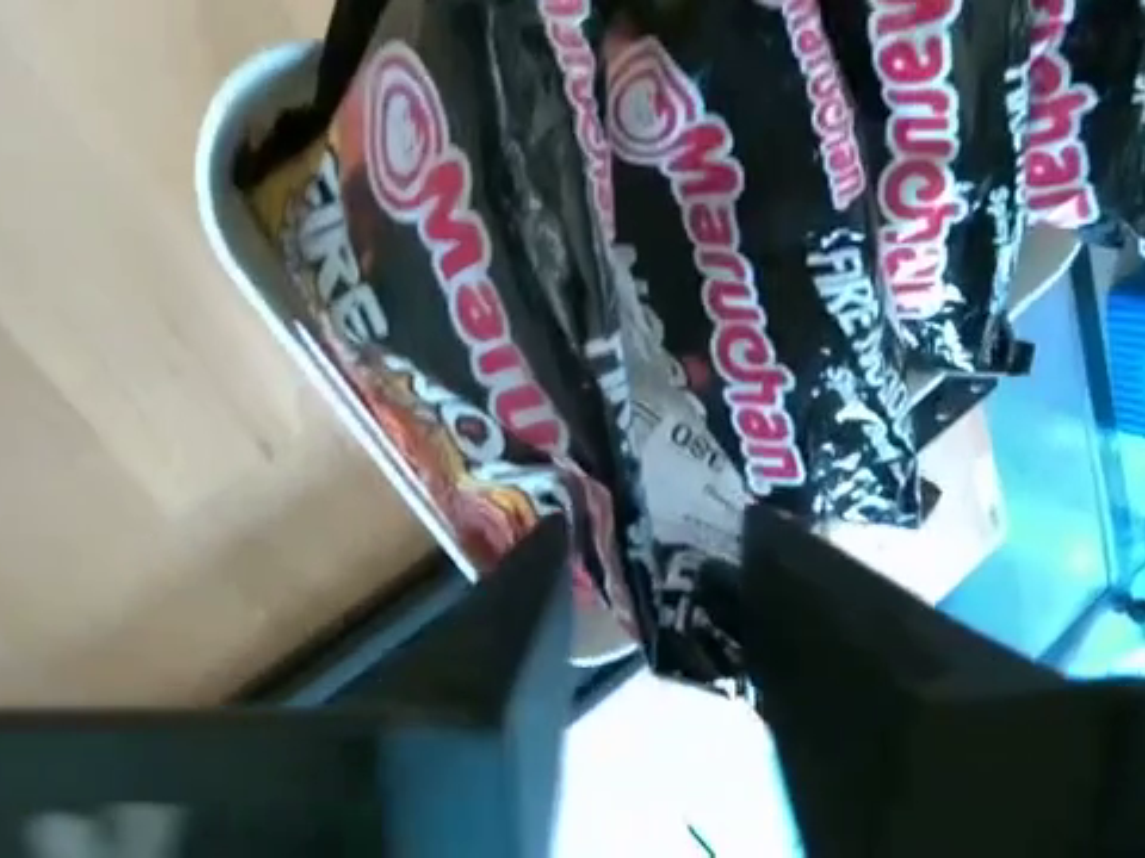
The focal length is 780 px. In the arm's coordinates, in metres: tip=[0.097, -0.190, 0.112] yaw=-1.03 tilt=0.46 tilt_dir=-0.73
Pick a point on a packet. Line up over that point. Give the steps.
Packet: at (1122, 163)
Spot straight below the gripper: (421, 406)
Gap right in the picture: about 0.118 m
Gap up in the picture: about 0.061 m
Picture right, in the arm's axes = (cos(yaw), sin(yaw)) = (cos(-1.03), sin(-1.03)) = (0.515, -0.857)
Picture up, in the arm's axes = (-sin(yaw), cos(yaw)) = (0.857, 0.515)
Move = gap right * picture right + gap up * picture up = 0.118 * (0.515, -0.857) + 0.061 * (0.857, 0.515) = (0.113, -0.070) m
Target = tip + move = (0.097, -0.190) + (0.113, -0.070) = (0.210, -0.260) m
Length of the move = sqrt(0.113^2 + (-0.070)^2) = 0.133 m
Lined up before moving (within 0.02 m)? 0.133 >= 0.02, so no
